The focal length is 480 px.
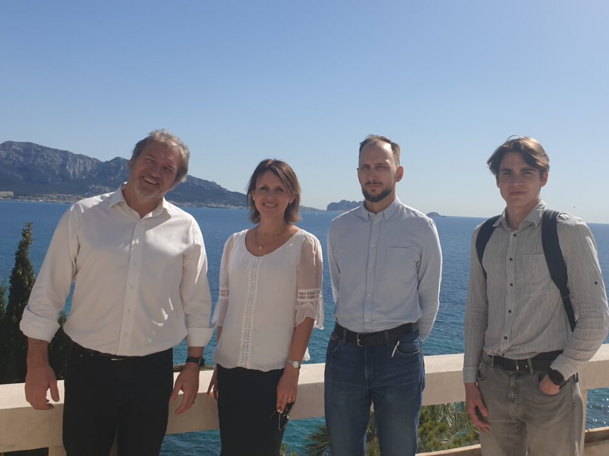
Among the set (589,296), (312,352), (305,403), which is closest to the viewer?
(589,296)

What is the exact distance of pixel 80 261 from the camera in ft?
8.42

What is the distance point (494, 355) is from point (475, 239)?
680mm

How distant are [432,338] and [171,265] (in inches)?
1088

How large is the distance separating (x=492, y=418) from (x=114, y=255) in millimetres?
2229

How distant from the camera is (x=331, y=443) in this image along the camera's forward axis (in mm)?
2748

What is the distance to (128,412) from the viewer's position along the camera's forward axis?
2461 millimetres

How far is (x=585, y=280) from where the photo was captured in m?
2.38

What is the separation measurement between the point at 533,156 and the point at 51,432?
9.75 ft

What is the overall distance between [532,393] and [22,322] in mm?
2630

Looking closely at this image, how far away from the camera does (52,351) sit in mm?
18388

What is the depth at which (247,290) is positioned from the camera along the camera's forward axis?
9.14 feet

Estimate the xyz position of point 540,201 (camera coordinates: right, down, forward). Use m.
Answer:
(1.34, -0.15, 2.69)

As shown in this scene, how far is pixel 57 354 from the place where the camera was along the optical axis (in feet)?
60.4

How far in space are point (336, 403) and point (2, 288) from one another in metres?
26.5

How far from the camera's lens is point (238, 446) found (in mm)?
2530

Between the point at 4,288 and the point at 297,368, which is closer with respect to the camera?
the point at 297,368

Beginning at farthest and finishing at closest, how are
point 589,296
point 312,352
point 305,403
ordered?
point 312,352 → point 305,403 → point 589,296

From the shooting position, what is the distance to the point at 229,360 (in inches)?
106

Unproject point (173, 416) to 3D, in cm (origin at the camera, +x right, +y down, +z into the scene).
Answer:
(-74, 106, 271)

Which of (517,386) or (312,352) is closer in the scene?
(517,386)

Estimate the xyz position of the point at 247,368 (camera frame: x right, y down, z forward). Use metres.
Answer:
(-0.32, 0.78, 2.67)
